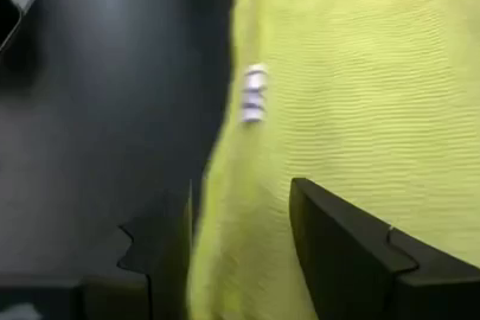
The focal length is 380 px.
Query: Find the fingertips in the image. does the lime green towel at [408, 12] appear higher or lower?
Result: higher
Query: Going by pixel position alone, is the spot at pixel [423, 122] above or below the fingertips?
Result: above
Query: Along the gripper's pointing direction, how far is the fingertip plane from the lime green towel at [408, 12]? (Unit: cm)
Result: 5.7 cm
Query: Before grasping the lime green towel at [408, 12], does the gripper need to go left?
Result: nope
